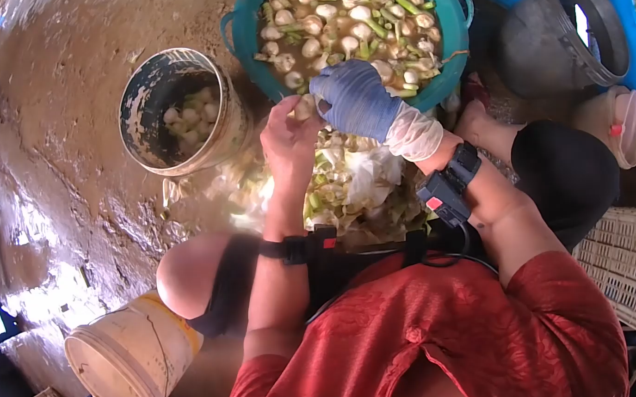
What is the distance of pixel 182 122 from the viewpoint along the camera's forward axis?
0.630 m

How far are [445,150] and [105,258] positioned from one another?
984 mm

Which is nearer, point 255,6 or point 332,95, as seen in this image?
point 332,95

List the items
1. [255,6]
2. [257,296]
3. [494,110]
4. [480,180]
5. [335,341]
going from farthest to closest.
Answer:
[494,110]
[255,6]
[257,296]
[480,180]
[335,341]

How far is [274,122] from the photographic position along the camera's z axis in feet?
1.064

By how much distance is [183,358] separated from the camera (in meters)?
0.605

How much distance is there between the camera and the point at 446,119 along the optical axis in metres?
0.669

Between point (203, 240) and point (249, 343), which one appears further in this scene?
point (203, 240)

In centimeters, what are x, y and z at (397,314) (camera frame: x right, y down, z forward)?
(7.8, 11.2, 24.9)

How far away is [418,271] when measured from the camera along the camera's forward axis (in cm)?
28.8

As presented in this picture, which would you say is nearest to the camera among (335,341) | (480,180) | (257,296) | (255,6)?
(335,341)

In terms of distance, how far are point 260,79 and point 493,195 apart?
0.470 m

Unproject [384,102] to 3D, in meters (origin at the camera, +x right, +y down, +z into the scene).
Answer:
(0.076, -0.106, 0.299)

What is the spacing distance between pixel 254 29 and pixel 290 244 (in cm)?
50.6

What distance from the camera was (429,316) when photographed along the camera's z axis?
23.2cm

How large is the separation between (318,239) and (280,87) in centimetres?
34.7

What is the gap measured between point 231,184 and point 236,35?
0.359m

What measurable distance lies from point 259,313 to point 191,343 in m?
0.500

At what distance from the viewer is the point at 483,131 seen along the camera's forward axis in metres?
0.544

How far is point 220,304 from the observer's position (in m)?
0.341

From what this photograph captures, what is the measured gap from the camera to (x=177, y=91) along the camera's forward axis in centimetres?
60.0

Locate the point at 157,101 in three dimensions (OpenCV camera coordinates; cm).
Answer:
(-38.1, -22.7, 56.6)

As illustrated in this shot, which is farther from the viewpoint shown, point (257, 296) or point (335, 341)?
point (257, 296)
